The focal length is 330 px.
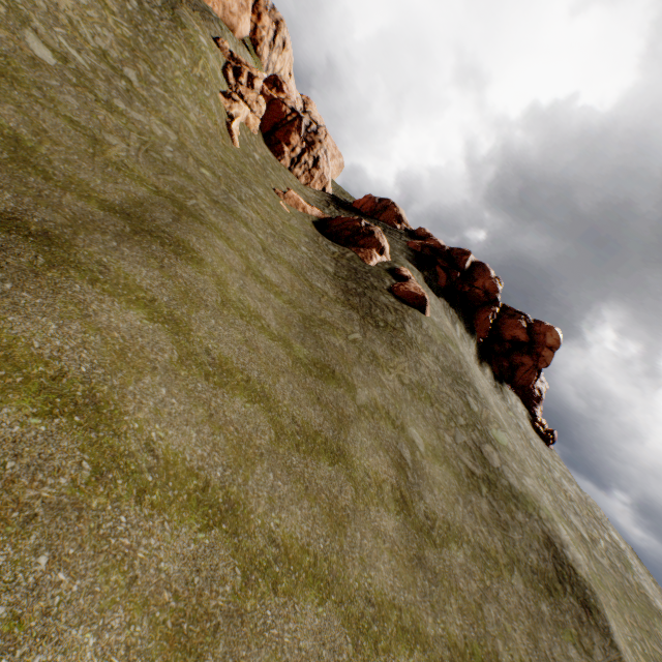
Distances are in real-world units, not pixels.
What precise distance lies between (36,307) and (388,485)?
398 inches

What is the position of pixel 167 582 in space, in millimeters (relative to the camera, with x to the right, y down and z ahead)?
(-2353, 3614, 4750)

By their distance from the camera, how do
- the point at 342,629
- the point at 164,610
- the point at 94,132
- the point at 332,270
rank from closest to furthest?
the point at 164,610 < the point at 342,629 < the point at 94,132 < the point at 332,270

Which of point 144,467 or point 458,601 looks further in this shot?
point 458,601

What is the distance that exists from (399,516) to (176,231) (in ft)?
37.4

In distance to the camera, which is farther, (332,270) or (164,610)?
(332,270)

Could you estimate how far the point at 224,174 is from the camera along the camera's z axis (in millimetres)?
18750

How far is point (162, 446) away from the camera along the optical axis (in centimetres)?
578

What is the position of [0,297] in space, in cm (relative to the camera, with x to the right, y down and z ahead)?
(-524, -53, 525)

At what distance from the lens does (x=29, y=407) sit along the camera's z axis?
4.52 meters

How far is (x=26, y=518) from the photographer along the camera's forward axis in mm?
3865

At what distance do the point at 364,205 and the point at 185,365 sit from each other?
3584 centimetres

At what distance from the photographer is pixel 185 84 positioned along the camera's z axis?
67.5 ft

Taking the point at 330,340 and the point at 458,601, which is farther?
the point at 330,340

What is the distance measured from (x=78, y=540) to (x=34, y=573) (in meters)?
0.48

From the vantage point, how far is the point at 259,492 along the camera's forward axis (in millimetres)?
6953

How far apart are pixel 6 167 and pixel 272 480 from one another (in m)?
9.71

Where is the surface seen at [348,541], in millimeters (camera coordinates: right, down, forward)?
(417, 5142, 8086)

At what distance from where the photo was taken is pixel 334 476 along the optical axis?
9.16 meters

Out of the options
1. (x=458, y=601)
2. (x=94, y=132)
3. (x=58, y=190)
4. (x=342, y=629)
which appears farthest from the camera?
(x=94, y=132)

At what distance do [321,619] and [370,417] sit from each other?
21.6 feet

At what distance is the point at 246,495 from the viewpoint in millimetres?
6664

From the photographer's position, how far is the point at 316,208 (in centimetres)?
3012
